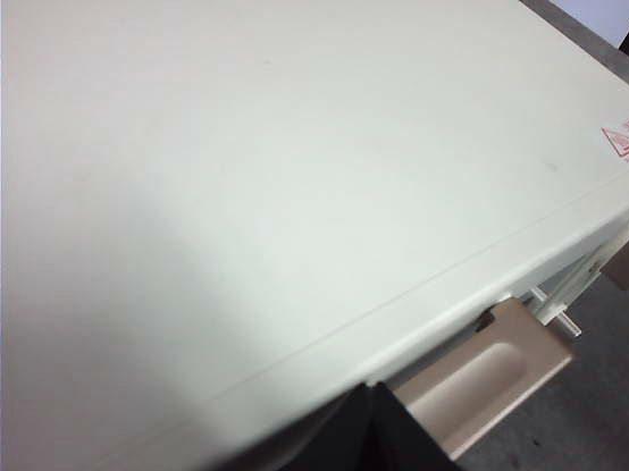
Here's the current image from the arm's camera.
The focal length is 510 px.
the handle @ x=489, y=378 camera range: 14 cm.
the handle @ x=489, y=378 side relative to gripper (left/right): Right.
